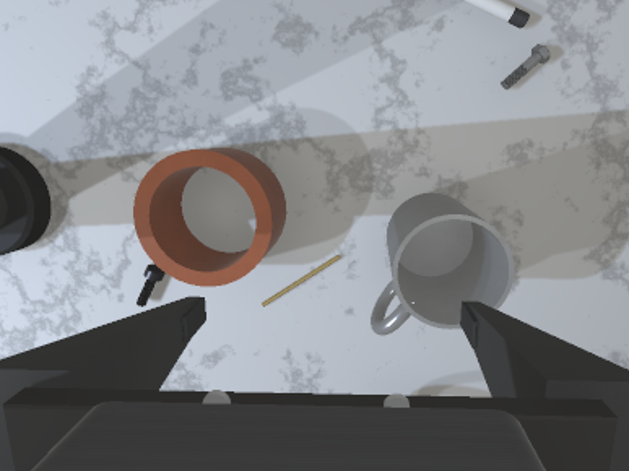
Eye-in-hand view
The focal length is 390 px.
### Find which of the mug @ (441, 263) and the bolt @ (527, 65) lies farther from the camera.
the mug

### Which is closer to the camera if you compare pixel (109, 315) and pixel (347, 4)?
pixel (347, 4)

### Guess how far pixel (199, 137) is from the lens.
~12.5in

